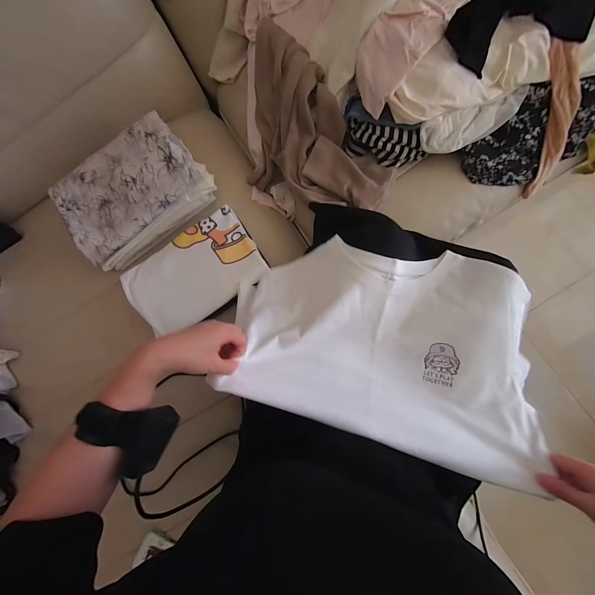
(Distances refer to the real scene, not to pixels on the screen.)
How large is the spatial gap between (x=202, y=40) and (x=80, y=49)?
240 mm

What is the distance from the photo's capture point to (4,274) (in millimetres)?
638

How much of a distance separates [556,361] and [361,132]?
3.226 feet

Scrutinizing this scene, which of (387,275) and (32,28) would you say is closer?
(387,275)

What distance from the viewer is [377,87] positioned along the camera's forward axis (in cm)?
41.4

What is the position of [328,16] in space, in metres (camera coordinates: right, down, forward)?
(0.055, -0.498, 0.477)

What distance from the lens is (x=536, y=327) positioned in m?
0.916

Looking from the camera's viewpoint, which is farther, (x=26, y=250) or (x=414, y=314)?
(x=26, y=250)

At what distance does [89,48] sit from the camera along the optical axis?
526mm

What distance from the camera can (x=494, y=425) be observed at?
0.370 m

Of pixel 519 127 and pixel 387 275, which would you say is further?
pixel 519 127

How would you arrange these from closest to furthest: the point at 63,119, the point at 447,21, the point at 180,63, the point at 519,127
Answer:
the point at 447,21
the point at 519,127
the point at 63,119
the point at 180,63

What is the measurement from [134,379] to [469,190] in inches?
23.92

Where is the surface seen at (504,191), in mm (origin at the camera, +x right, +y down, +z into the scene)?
(384, -197, 500)

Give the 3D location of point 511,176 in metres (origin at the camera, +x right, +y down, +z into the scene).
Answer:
(0.378, -0.214, 0.476)

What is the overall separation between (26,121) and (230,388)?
2.192 feet

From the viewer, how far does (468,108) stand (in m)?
0.432

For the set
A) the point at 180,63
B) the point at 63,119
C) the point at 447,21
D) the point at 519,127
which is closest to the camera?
the point at 447,21

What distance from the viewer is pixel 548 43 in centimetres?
40.1

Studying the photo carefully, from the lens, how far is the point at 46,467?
0.841 feet

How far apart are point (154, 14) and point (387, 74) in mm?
517

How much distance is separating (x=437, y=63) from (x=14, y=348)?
969 millimetres

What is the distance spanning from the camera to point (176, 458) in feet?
1.644
